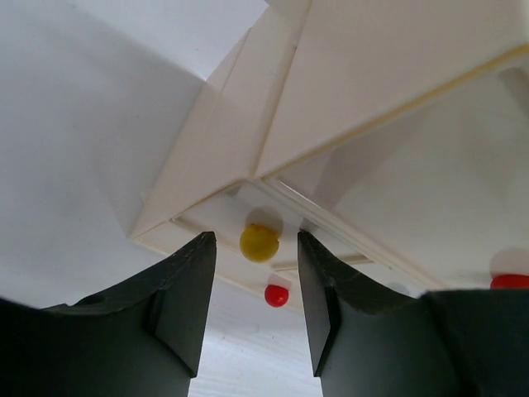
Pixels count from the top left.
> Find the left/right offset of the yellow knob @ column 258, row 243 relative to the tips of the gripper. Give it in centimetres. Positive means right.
+0.2
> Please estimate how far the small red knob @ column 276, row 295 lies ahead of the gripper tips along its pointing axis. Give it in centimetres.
1.9
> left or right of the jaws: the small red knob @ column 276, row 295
right
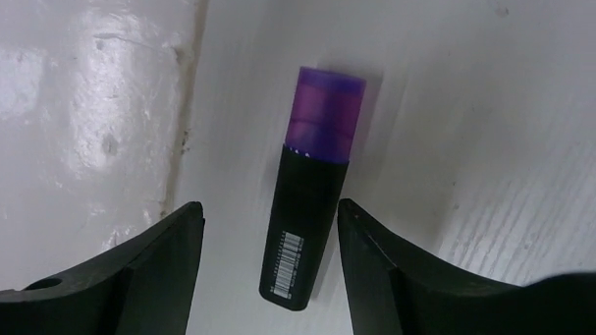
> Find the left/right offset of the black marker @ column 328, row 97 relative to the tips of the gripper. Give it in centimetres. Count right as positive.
+2.2
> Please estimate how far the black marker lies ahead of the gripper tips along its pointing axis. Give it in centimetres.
2.7
